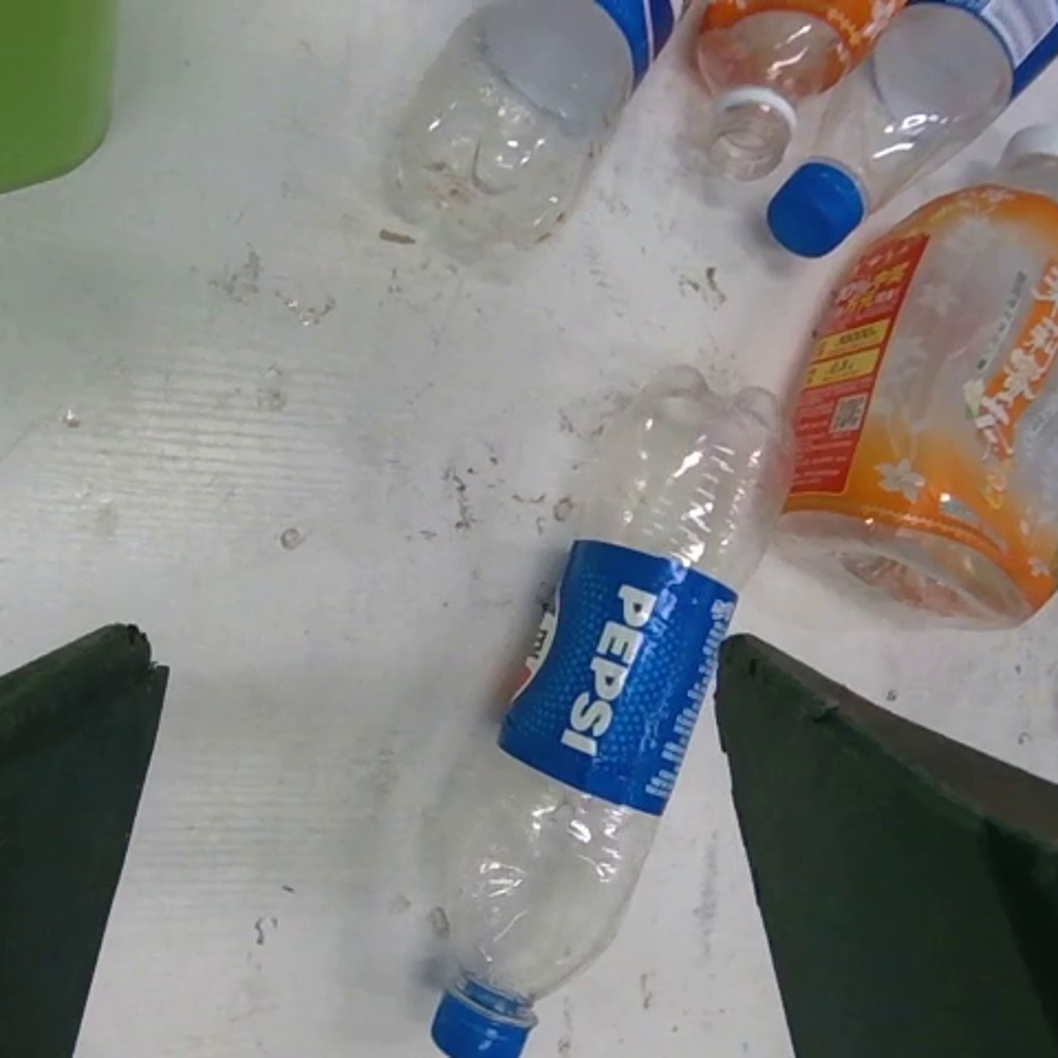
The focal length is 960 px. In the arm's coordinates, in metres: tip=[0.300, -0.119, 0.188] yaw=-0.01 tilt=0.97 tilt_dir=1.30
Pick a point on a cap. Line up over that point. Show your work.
Cap: at (816, 208)
Where the gripper would land: (267, 609)
Offset right in the picture ≈ 0.185 m
Offset up in the picture ≈ 0.142 m
Picture right, in the arm's axes = (cos(yaw), sin(yaw)) = (cos(-0.01), sin(-0.01)) = (1.000, -0.010)
Picture up, in the arm's axes = (-sin(yaw), cos(yaw)) = (0.010, 1.000)
Move = offset right × picture right + offset up × picture up = 0.185 × (1.000, -0.010) + 0.142 × (0.010, 1.000) = (0.186, 0.140) m
Target = tip + move = (0.300, -0.119) + (0.186, 0.140) = (0.486, 0.021) m
Length of the move = √(0.186² + 0.140²) = 0.233 m
Lined up before moving (within 0.02 m)? 0.233 ≥ 0.02, so no
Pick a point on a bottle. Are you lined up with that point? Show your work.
Bottle: at (549, 814)
Where the gripper would land: (267, 609)
Offset right in the picture ≈ 0.081 m
Offset up in the picture ≈ -0.062 m
Picture right, in the arm's axes = (cos(yaw), sin(yaw)) = (cos(-0.01), sin(-0.01)) = (1.000, -0.010)
Picture up, in the arm's axes = (-sin(yaw), cos(yaw)) = (0.010, 1.000)
Move = offset right × picture right + offset up × picture up = 0.081 × (1.000, -0.010) + (-0.062) × (0.010, 1.000) = (0.080, -0.063) m
Target = tip + move = (0.300, -0.119) + (0.080, -0.063) = (0.380, -0.182) m
Length of the move = √(0.080² + (-0.063)²) = 0.102 m
Lined up (within 0.02 m)? 0.102 ≥ 0.02, so no
